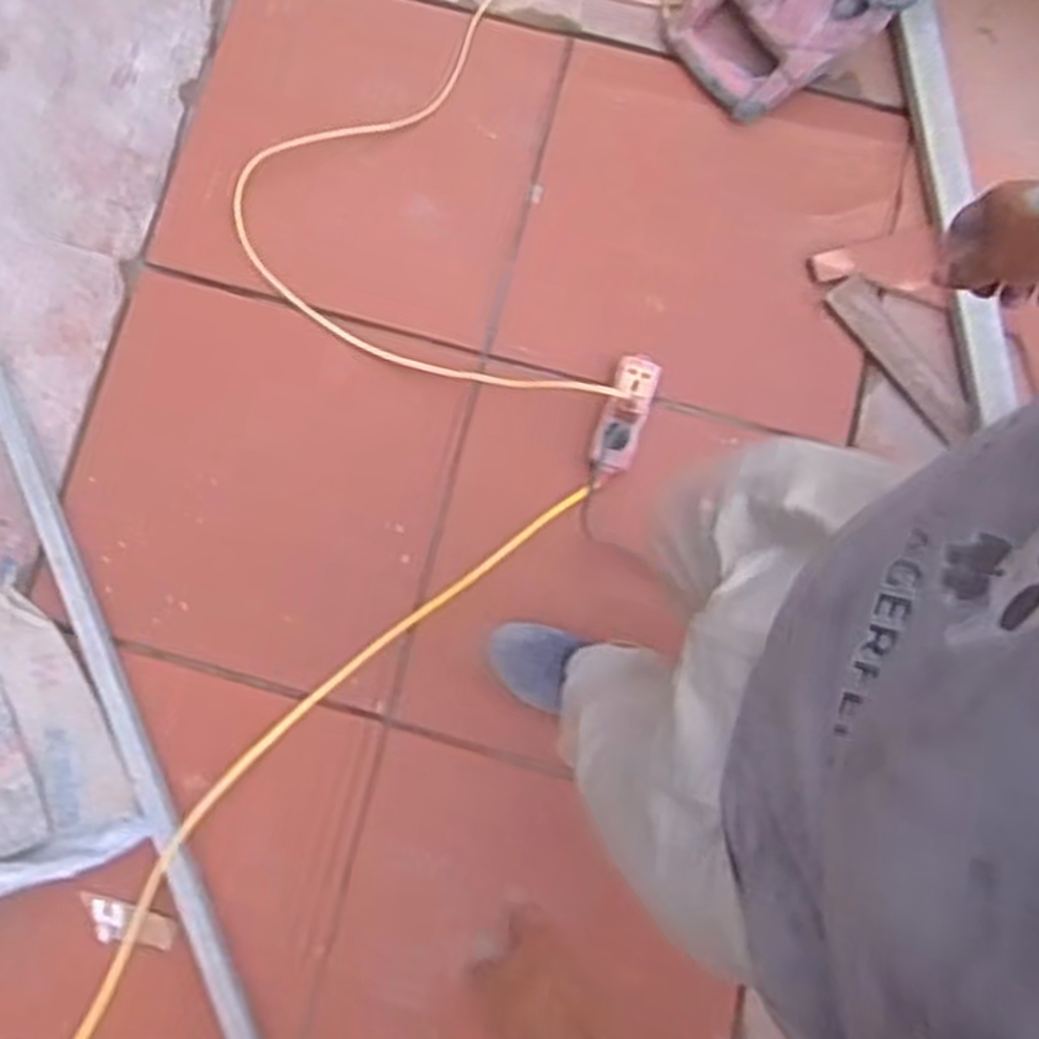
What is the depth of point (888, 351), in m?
1.45
